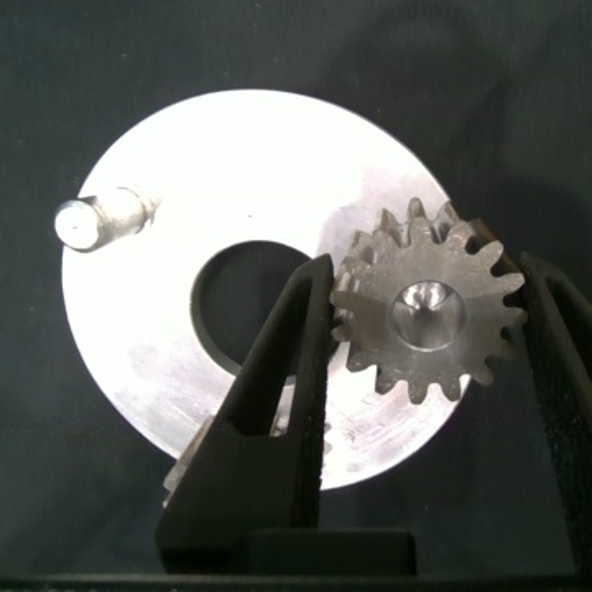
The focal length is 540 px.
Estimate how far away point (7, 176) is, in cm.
17.3
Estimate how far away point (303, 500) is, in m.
0.072
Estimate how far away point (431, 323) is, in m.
0.115
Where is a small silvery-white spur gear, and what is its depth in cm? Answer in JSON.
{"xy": [423, 311], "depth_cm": 11.6}
